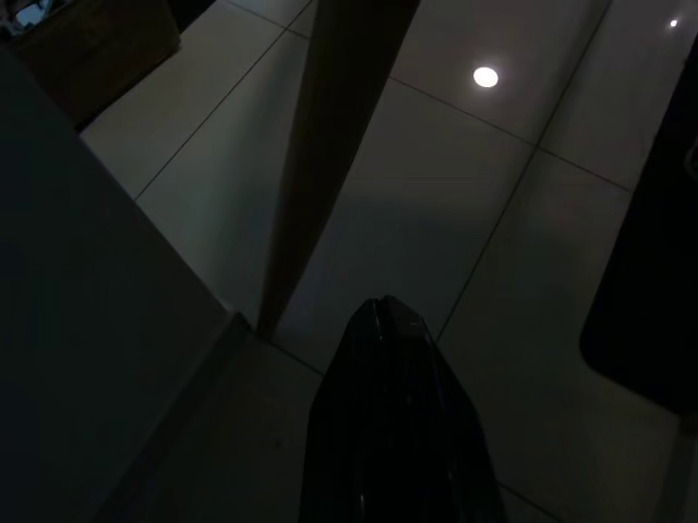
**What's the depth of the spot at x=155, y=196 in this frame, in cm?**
The depth is 82.4 cm.

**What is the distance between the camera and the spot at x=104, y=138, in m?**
Roughly 0.864 m from the viewpoint.

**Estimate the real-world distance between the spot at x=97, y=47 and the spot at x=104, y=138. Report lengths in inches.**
About 6.4 in.

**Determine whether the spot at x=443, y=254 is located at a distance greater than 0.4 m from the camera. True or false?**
True.

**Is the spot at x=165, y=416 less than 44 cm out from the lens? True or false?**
False.

